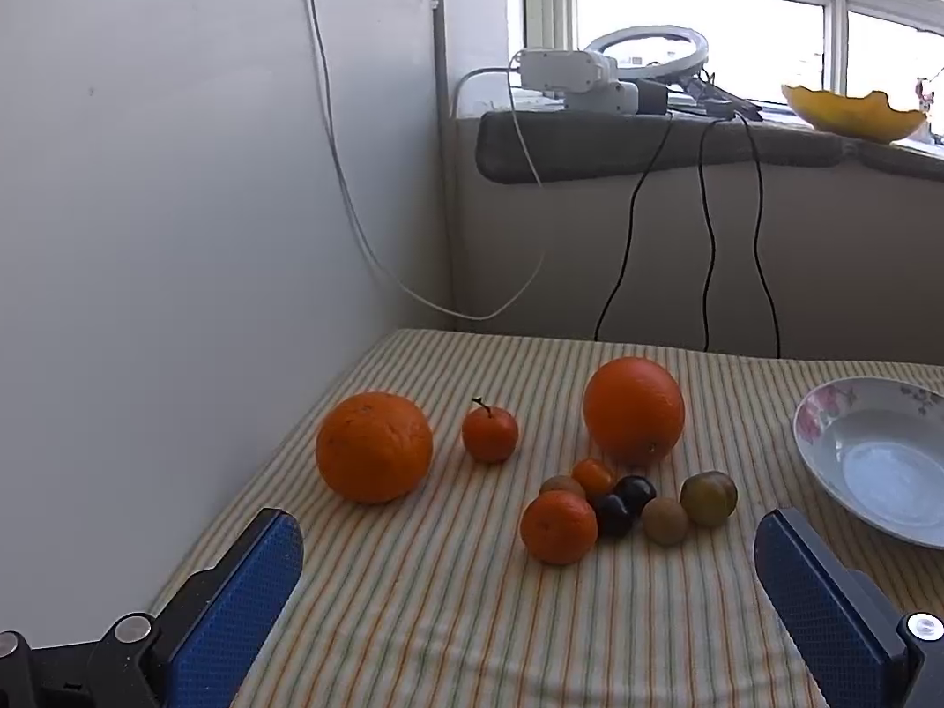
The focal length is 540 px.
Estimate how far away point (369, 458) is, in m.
0.296
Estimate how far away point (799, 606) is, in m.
0.082
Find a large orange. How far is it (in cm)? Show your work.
Pixel: (375, 439)
Opposite edges: (315, 447), (432, 447)
Apparent span = 432 - 315 = 117 px
True span ≈ 7.0 cm
Depth = focal length * true span / apparent span = 540 * 7.0 / 117 = 32.3 cm
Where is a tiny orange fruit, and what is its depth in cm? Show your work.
Pixel: (556, 523)
Opposite edges: (529, 552), (587, 504)
Apparent span = sqrt((587 - 529)^2 + (552 - 504)^2) = 75 px
True span ≈ 3.9 cm
Depth = focal length * true span / apparent span = 540 * 3.9 / 75 = 28.1 cm
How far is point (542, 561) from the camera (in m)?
0.274
